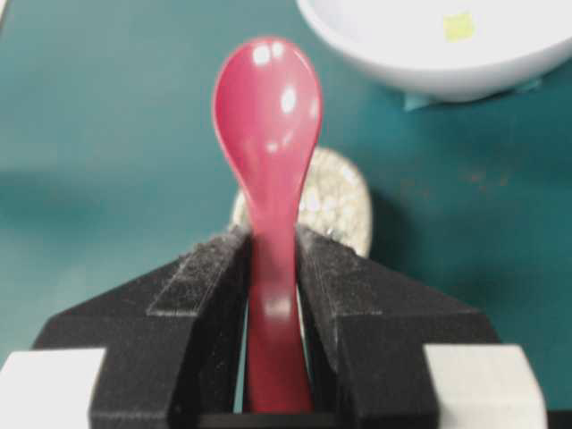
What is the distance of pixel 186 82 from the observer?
0.351 metres

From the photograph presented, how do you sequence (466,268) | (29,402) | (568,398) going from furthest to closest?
(466,268)
(568,398)
(29,402)

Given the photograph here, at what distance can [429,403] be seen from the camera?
71mm

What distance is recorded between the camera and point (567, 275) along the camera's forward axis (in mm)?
232

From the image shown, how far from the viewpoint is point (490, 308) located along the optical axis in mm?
233

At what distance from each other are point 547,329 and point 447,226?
0.059m

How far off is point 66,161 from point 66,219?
0.141 feet

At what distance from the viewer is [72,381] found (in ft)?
0.244

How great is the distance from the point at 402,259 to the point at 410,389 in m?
0.185

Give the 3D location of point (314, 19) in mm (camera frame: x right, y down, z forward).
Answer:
(13, -86, 246)

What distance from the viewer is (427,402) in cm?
7.1

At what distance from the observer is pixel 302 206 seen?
10.38 inches

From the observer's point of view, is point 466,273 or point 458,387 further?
point 466,273

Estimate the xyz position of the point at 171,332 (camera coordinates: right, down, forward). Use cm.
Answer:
(-1.6, 1.6, 8.4)

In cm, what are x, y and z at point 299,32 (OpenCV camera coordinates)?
(1.1, -11.5, 35.0)

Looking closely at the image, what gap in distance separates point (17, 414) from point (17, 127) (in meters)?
0.341

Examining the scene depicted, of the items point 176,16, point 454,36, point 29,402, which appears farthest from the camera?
point 176,16

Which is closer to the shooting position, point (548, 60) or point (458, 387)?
point (458, 387)

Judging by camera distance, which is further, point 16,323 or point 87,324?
point 16,323

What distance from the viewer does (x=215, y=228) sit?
28.8 cm

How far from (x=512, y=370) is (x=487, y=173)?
0.671 ft

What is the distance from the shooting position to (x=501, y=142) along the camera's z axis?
27.2 cm

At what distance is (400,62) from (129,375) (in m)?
0.182
